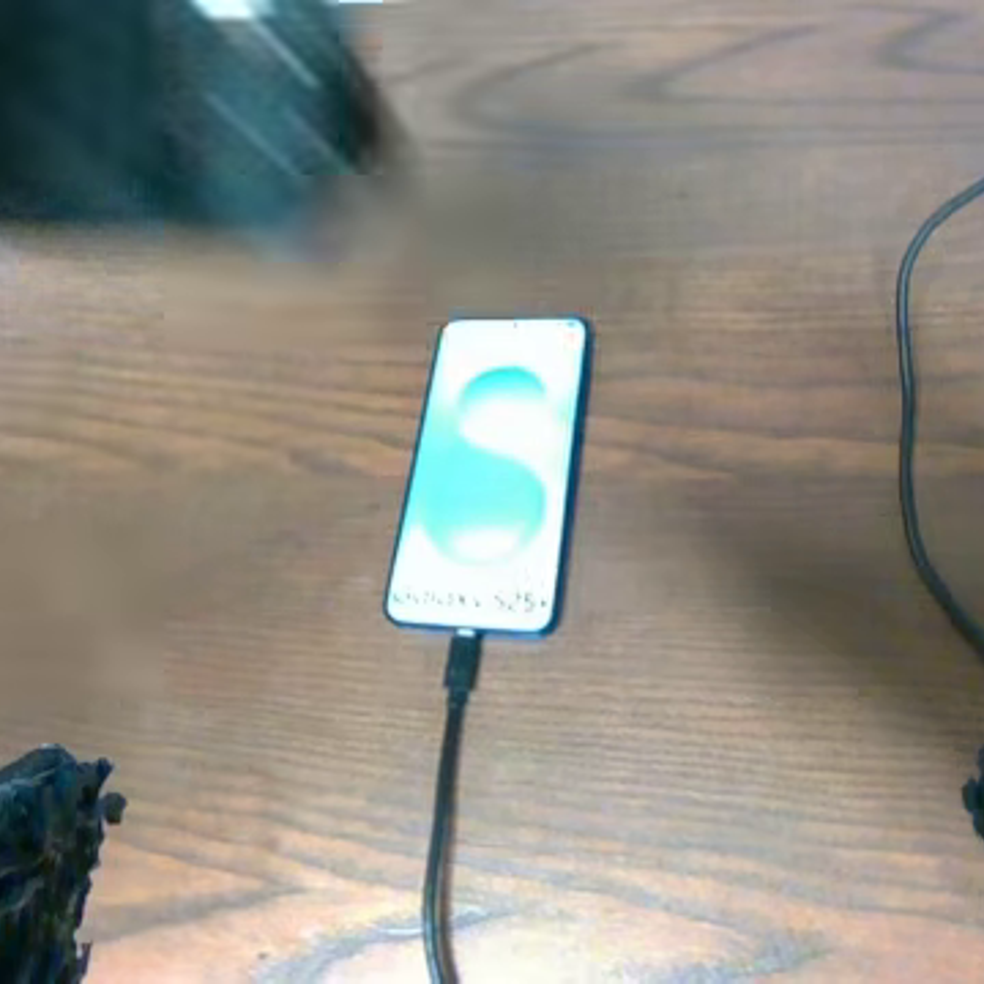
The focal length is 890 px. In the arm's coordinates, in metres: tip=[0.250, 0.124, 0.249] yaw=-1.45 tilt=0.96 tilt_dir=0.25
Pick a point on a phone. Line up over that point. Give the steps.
Phone: pixel (479, 550)
Where the gripper would land: (639, 938)
Gap right in the picture ≈ -0.058 m
Gap up in the picture ≈ 0.148 m
Picture right, in the arm's axes = (cos(yaw), sin(yaw)) = (cos(-1.45), sin(-1.45)) = (0.121, -0.993)
Picture up, in the arm's axes = (-sin(yaw), cos(yaw)) = (0.993, 0.121)
Move = gap right × picture right + gap up × picture up = -0.058 × (0.121, -0.993) + 0.148 × (0.993, 0.121) = (0.140, 0.076) m
New position = tip + move = (0.250, 0.124) + (0.140, 0.076) = (0.390, 0.200) m
Length of the move = √(0.140² + 0.076²) = 0.159 m
Lined up before moving (within 0.02 m)? 0.159 ≥ 0.02, so no
